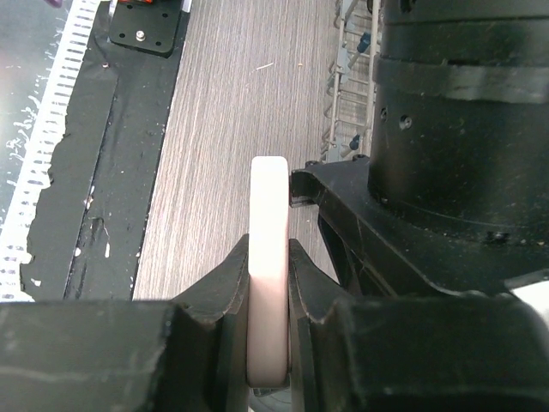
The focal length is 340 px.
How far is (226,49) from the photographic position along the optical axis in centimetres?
41.1

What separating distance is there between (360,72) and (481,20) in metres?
0.413

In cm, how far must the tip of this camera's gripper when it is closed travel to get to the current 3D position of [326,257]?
24.0

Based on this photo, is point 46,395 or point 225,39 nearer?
point 46,395

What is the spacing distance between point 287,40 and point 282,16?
0.120 feet

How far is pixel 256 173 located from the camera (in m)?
0.110

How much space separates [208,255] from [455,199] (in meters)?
0.302

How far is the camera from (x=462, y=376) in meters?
0.030

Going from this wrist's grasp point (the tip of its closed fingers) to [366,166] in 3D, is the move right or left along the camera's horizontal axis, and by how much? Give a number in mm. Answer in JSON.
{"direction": "right", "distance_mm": 35}

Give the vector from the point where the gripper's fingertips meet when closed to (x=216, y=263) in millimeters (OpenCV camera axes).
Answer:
(-59, 43, 202)

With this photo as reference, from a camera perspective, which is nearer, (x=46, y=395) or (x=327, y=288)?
(x=46, y=395)

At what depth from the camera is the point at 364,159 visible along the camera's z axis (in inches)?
5.00

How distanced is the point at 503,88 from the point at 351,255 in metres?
0.087

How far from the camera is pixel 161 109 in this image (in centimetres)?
37.6

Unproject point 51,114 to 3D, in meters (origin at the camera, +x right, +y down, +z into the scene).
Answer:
(-0.235, -0.096, 0.349)

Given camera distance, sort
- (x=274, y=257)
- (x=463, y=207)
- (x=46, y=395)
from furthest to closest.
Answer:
(x=274, y=257)
(x=463, y=207)
(x=46, y=395)

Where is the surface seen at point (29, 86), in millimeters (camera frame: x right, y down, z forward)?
(-260, -126, 351)

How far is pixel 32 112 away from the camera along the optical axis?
346 mm

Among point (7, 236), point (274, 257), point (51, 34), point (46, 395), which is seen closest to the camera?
point (46, 395)

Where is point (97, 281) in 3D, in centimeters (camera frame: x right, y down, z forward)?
(-17.4, 7.4, 32.4)

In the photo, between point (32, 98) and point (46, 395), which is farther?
point (32, 98)

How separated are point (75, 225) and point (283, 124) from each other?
0.250 meters

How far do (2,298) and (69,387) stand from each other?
36.7 cm

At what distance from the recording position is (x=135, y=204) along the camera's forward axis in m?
0.348

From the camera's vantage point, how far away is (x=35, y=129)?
1.124ft

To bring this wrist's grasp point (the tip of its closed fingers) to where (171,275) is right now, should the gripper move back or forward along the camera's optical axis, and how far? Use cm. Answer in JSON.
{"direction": "forward", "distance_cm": 19.1}

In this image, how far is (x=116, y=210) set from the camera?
0.342 metres
